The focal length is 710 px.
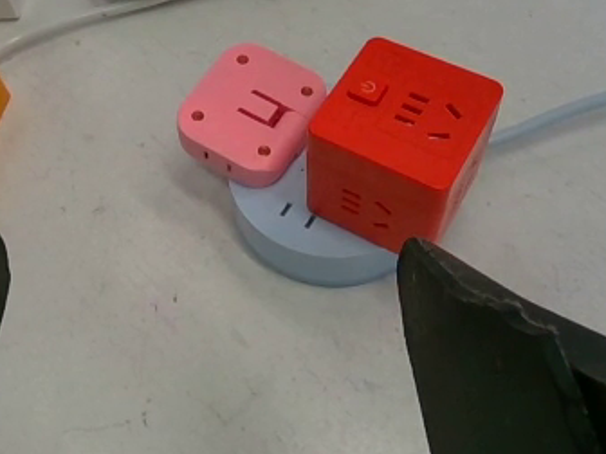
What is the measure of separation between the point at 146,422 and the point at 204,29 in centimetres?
23.7

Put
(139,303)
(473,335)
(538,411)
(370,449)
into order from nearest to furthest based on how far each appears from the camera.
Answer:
(538,411)
(473,335)
(370,449)
(139,303)

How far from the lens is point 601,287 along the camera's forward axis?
334mm

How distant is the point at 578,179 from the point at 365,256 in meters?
0.12

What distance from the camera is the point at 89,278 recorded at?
340 millimetres

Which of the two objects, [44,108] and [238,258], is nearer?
[238,258]

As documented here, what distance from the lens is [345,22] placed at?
42.2cm

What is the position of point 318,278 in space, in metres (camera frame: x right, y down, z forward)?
(0.006, 0.023, 0.328)

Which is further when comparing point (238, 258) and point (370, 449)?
point (238, 258)

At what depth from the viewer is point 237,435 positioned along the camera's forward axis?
0.991ft

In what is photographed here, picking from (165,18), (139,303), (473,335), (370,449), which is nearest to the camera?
(473,335)

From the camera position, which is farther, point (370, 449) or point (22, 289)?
point (22, 289)

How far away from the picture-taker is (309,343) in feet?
1.06

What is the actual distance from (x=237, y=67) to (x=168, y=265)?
0.10 meters

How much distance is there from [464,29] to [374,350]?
20.5 cm

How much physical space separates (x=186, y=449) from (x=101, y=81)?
219mm

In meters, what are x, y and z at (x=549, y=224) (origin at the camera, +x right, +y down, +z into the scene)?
(0.116, -0.002, 0.350)

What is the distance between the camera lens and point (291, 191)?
327 mm

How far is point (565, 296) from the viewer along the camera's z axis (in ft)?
1.09

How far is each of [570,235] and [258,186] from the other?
14.9 cm

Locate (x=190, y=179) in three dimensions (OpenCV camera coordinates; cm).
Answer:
(-6.0, -2.5, 36.8)

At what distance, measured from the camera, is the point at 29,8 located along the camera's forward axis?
0.44m

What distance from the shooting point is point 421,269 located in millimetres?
138
